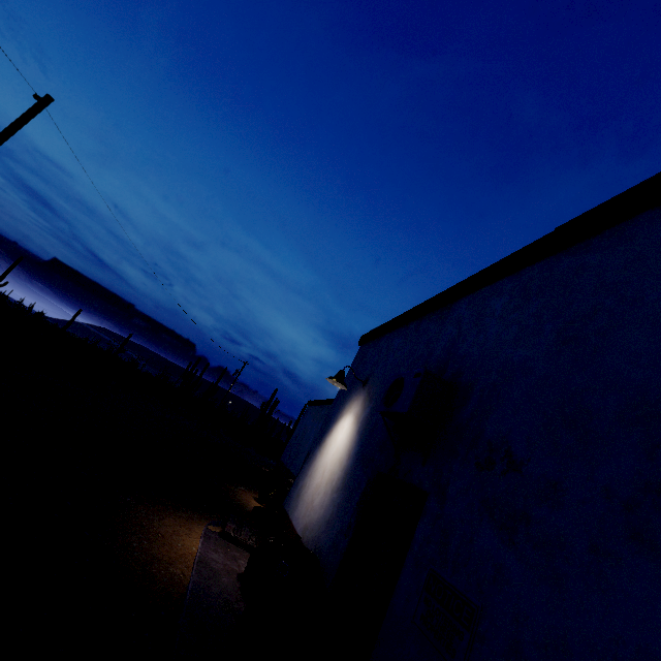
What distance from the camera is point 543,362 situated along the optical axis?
2.71 meters

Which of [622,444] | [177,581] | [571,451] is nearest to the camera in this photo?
[622,444]

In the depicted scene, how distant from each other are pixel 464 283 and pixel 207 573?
5.34 metres

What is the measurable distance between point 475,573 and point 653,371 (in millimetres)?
1704

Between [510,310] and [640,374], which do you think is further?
[510,310]

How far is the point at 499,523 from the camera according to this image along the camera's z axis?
2.29 metres

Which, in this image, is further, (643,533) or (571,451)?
(571,451)

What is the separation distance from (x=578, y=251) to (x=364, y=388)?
4.15 metres

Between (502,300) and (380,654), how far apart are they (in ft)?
11.4

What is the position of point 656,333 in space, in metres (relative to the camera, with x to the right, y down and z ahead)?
(2.00, 0.02, 2.03)

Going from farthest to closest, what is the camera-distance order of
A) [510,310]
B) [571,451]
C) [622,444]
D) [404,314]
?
[404,314], [510,310], [571,451], [622,444]

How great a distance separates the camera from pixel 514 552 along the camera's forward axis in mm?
2086

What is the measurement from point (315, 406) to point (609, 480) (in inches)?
609

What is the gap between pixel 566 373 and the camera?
2455 millimetres

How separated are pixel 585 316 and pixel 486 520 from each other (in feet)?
5.65

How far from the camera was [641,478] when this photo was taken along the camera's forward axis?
1703 millimetres

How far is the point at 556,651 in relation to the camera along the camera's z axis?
5.38 ft

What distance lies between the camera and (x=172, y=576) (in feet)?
13.3

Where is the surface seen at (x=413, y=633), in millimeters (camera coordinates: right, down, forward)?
(611, 2228, 2430)

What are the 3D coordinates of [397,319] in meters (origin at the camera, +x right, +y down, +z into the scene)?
(1.32, -0.22, 6.57)

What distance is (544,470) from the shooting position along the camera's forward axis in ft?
7.22

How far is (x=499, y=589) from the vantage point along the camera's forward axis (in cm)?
205

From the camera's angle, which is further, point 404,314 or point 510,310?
point 404,314
